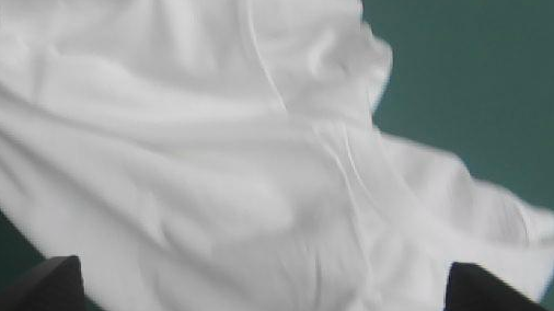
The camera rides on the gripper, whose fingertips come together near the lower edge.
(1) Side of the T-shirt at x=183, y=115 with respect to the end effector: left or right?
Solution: left
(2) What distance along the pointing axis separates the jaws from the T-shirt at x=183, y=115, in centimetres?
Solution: 19.6 cm
